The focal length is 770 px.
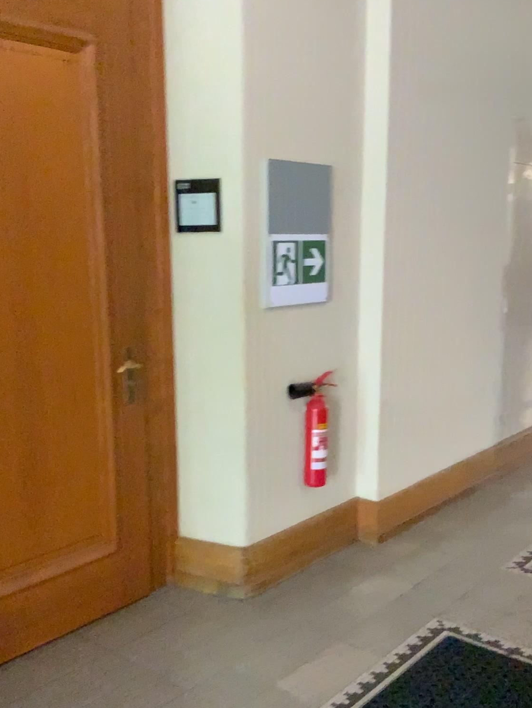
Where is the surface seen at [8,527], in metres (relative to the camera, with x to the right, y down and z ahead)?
(-0.92, 0.62, 2.71)

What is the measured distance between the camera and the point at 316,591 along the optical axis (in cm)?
328

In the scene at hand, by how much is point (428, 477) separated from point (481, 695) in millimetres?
1853

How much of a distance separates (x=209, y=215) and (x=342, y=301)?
0.86 m

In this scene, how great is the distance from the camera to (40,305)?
8.99ft

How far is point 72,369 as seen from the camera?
114 inches

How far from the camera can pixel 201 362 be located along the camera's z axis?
3.14 m

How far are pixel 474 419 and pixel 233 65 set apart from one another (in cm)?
273

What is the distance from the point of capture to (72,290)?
9.35ft

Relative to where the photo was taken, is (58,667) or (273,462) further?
(273,462)

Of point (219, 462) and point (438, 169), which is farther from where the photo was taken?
point (438, 169)

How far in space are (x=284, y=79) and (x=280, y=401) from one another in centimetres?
135

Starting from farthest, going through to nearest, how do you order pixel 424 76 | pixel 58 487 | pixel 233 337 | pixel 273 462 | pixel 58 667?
pixel 424 76, pixel 273 462, pixel 233 337, pixel 58 487, pixel 58 667

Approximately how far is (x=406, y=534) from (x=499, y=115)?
8.35ft

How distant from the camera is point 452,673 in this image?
2631 millimetres

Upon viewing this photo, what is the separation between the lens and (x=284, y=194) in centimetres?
328

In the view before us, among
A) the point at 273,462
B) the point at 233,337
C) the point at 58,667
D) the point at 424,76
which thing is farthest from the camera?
the point at 424,76

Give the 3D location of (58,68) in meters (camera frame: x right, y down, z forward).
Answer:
(-0.73, -1.00, 2.74)

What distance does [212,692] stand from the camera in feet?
8.33

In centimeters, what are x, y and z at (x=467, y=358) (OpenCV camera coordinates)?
(120, 3, 457)

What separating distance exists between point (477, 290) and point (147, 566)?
8.38 ft

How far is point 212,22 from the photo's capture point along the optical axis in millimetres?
2919

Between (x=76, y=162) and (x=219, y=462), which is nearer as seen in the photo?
(x=76, y=162)
